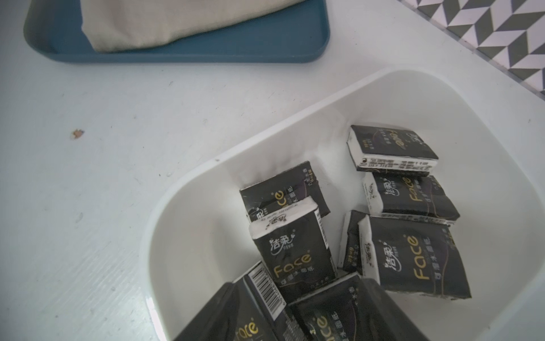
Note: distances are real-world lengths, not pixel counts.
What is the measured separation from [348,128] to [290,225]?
4.63 inches

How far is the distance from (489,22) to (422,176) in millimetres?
218

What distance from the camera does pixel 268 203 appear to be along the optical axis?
161mm

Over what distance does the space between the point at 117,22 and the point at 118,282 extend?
0.805 feet

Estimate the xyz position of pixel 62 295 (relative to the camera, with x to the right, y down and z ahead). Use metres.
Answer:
(-0.177, 0.089, 0.154)

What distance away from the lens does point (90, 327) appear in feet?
0.494

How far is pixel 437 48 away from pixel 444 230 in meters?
0.255

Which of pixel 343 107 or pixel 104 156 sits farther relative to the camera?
pixel 104 156

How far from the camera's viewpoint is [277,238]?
0.136m

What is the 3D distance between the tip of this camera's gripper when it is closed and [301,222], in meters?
0.049

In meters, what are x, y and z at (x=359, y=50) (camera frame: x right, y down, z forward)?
(0.101, -0.150, 0.244)

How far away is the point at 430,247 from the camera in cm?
13.7

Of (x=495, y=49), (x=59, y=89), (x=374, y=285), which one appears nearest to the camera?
(x=374, y=285)

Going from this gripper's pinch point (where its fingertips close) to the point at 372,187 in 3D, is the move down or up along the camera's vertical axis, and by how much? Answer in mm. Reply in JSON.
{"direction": "up", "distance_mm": 42}

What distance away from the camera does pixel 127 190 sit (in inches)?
6.97

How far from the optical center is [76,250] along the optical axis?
0.162 metres

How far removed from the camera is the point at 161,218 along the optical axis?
11.5 cm

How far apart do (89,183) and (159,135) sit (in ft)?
0.240

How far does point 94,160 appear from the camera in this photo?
181 millimetres

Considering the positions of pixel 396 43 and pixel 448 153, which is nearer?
pixel 448 153

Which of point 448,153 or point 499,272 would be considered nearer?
point 499,272

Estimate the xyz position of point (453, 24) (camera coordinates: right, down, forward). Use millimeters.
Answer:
(222, -182, 244)

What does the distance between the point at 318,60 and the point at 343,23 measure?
71 mm

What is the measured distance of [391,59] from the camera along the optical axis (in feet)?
0.816

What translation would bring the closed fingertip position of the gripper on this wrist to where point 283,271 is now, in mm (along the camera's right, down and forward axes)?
(-2, 14, 44)

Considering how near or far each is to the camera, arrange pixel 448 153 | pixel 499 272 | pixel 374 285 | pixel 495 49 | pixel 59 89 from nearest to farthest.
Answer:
pixel 374 285, pixel 499 272, pixel 448 153, pixel 59 89, pixel 495 49

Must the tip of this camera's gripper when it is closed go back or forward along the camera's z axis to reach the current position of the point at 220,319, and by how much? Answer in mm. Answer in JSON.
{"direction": "back", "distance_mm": 26}
